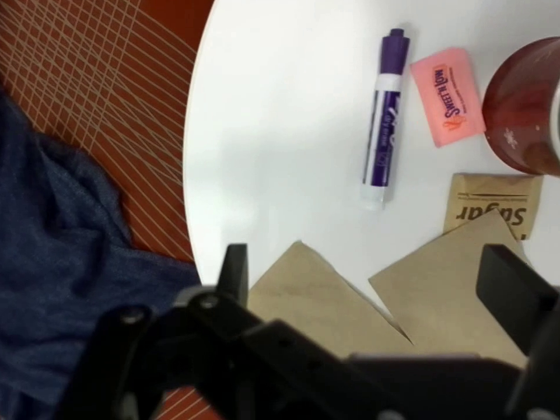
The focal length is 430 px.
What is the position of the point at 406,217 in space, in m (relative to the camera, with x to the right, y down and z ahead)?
(0.096, 0.006, 0.324)

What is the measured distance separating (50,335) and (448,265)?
574mm

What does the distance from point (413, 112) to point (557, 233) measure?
141mm

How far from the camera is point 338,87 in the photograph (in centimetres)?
30.5

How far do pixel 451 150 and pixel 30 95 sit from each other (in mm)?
555

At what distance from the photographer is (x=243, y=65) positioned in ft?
1.003

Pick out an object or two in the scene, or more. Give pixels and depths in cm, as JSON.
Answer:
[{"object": "marker", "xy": [385, 120], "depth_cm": 30.1}, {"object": "pink packet", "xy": [449, 96], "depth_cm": 29.6}]

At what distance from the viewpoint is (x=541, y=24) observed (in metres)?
0.284

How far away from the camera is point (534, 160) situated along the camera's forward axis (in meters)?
0.255

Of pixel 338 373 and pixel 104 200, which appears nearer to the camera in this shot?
pixel 338 373

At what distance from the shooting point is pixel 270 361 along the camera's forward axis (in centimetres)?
8.5

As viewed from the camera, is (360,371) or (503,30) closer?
(360,371)

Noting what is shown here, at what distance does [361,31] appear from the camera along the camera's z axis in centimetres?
29.4

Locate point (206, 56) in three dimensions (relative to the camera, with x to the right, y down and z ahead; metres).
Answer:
(-0.053, -0.109, 0.306)

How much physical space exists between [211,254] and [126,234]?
319 millimetres

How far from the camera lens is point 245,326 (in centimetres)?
10.0

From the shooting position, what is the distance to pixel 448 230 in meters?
0.323

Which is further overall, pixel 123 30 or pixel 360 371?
pixel 123 30
